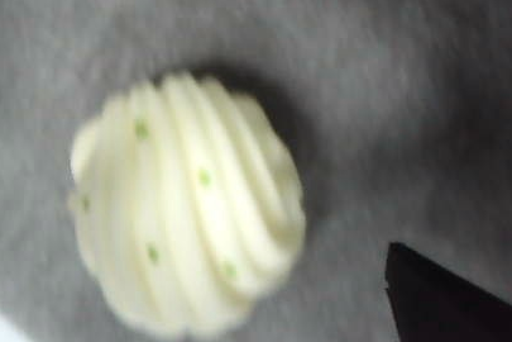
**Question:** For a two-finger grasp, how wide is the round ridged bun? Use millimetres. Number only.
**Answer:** 53

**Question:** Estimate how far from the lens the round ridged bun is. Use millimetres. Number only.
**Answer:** 118

